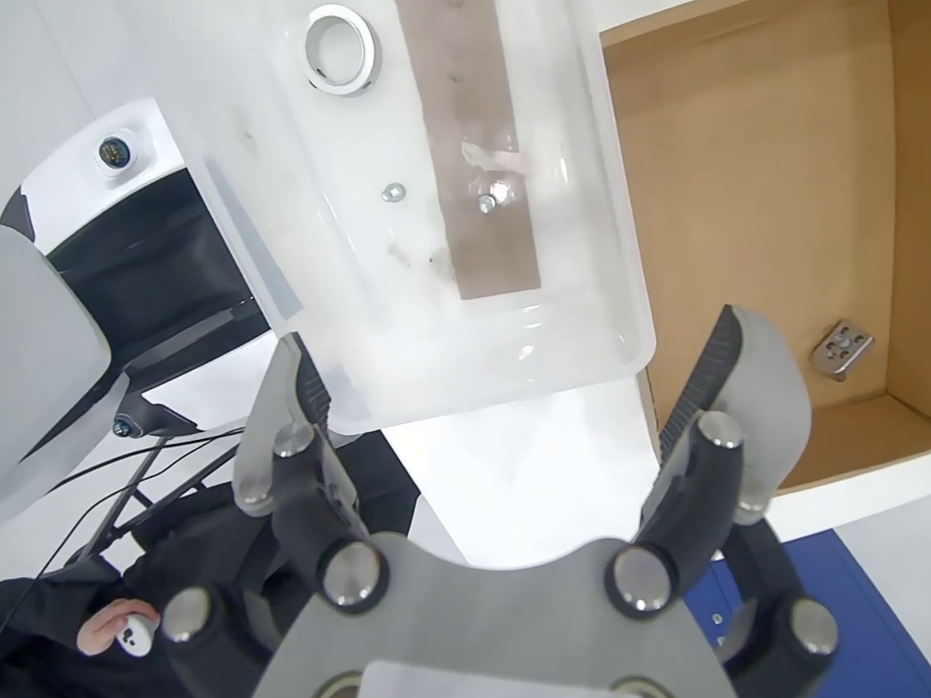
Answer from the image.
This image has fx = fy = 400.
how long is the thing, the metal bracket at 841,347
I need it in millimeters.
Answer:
42 millimeters
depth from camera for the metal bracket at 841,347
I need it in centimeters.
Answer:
29.0 centimeters
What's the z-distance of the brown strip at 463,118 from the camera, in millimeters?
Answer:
253 millimeters
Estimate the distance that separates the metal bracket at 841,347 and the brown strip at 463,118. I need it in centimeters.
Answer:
32.0 centimeters
